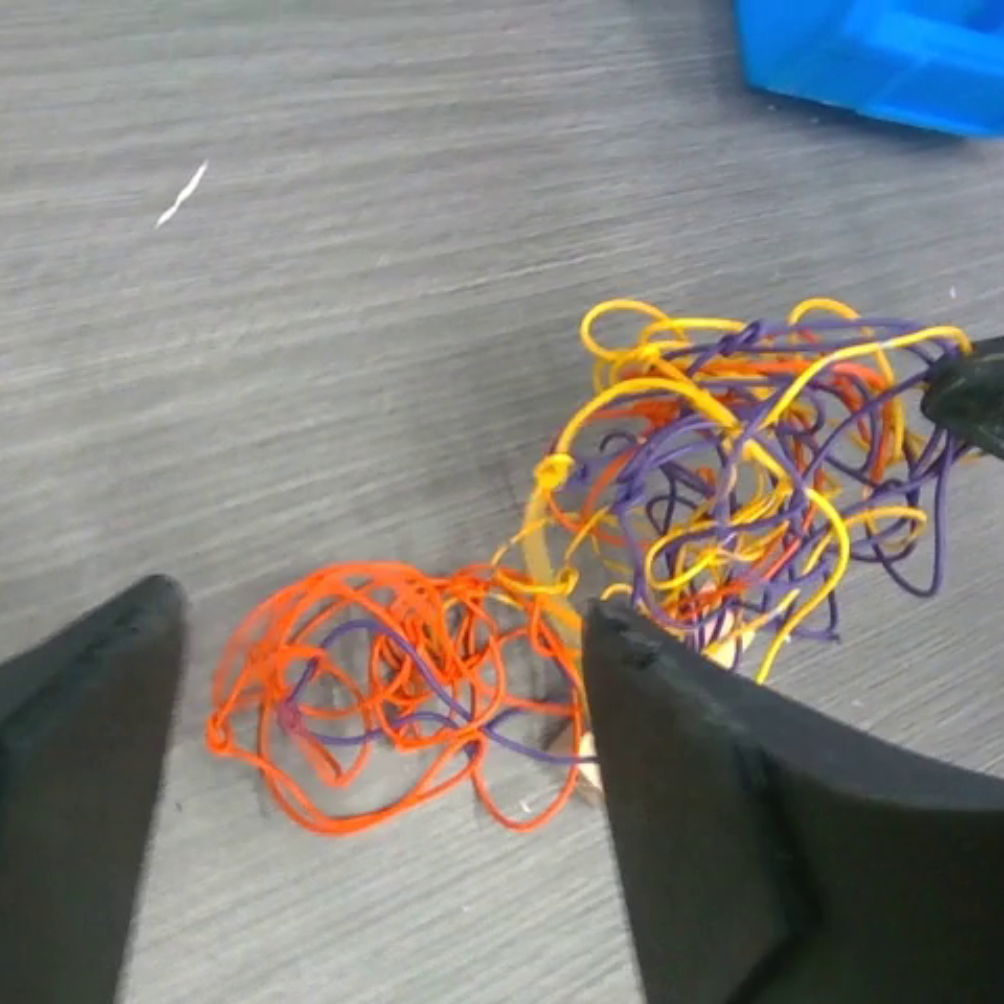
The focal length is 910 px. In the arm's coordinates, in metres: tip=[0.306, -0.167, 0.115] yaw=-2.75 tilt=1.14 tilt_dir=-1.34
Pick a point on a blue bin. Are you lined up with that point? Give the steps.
Blue bin: at (969, 67)
Where the gripper would land if it went straight down: (254, 658)
Gap right in the image: about 0.232 m
Gap up in the image: about 0.206 m
Image right, in the arm's axes = (cos(yaw), sin(yaw)) = (cos(-2.75), sin(-2.75)) = (-0.924, -0.382)
Image up, in the arm's axes = (-sin(yaw), cos(yaw)) = (0.382, -0.924)
Move = gap right * image right + gap up * image up = 0.232 * (-0.924, -0.382) + 0.206 * (0.382, -0.924) = (-0.136, -0.279) m
Goal = tip + move = (0.306, -0.167) + (-0.136, -0.279) = (0.170, -0.446) m
Distance to move = sqrt((-0.136)^2 + (-0.279)^2) = 0.310 m
Lined up (within 0.02 m)? 0.310 >= 0.02, so no
